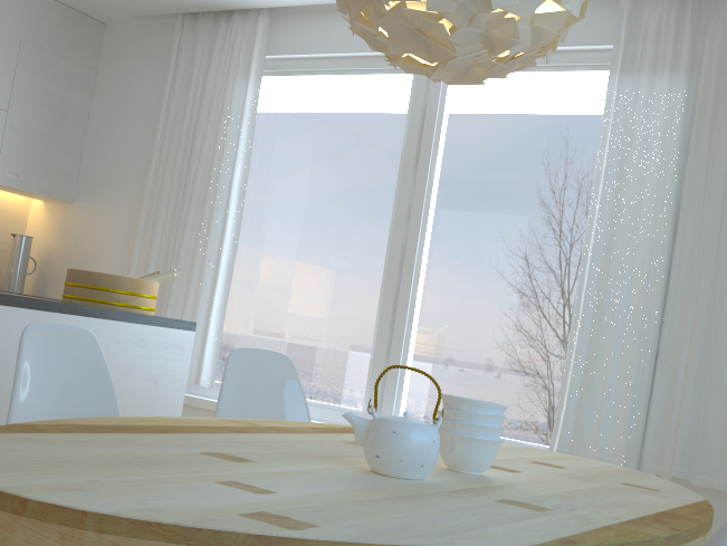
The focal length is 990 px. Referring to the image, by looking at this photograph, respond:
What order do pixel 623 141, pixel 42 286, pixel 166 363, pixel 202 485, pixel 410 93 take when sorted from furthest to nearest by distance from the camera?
1. pixel 42 286
2. pixel 410 93
3. pixel 623 141
4. pixel 166 363
5. pixel 202 485

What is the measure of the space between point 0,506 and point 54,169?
16.5 feet

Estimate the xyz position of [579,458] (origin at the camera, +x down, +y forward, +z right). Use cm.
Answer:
(56, 299, 65)

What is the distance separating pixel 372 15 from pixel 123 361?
6.85ft

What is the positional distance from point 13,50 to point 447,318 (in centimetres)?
294

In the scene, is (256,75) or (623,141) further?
(256,75)

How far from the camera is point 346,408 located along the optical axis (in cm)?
499

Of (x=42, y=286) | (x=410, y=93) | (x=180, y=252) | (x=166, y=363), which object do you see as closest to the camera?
(x=166, y=363)

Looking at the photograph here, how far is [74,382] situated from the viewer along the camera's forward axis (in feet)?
8.63

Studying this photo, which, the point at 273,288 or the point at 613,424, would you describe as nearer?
the point at 613,424

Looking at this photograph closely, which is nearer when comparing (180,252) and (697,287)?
(697,287)

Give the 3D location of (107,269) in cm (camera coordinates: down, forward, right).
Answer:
(-2, 586, -152)

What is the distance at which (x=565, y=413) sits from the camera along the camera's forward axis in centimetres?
424

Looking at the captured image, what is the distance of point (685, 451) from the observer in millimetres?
3955

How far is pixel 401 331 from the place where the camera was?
4.88 meters

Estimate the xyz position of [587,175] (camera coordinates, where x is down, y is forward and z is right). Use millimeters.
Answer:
(-445, 4536, 1026)

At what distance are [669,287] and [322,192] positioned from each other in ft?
6.38

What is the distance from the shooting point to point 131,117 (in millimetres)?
5932

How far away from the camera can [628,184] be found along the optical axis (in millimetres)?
4261

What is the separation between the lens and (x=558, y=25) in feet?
7.08

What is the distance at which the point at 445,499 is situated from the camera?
170cm

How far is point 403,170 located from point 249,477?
3516 millimetres

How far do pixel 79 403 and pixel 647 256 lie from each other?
2493mm
